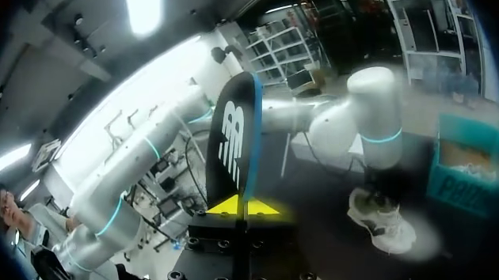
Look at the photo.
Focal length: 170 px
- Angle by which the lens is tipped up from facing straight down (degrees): 64°
